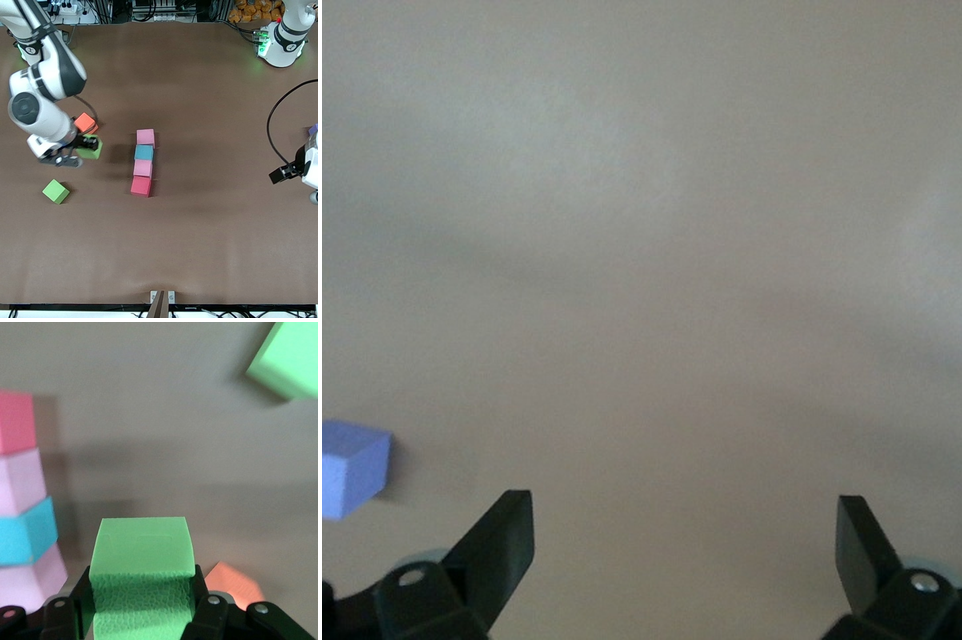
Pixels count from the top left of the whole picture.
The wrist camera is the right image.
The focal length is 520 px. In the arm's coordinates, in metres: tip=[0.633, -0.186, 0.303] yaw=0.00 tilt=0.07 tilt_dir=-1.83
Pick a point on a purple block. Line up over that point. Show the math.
Purple block: pixel (338, 467)
Spot straight below the gripper: (713, 342)
Offset right in the picture: about -0.320 m
Offset up in the picture: about -0.095 m
Picture right, in the arm's axes = (cos(yaw), sin(yaw)) = (cos(0.00), sin(0.00)) = (1.000, 0.000)
Picture up, in the arm's axes = (-sin(yaw), cos(yaw)) = (0.000, 1.000)
Move = offset right * picture right + offset up * picture up = -0.320 * (1.000, 0.000) + (-0.095) * (0.000, 1.000) = (-0.320, -0.095) m
New position = tip + move = (0.633, -0.186) + (-0.320, -0.095) = (0.313, -0.281) m
Length of the move = sqrt((-0.320)^2 + (-0.095)^2) = 0.334 m
Lined up to begin with (within 0.02 m)? 0.334 >= 0.02, so no
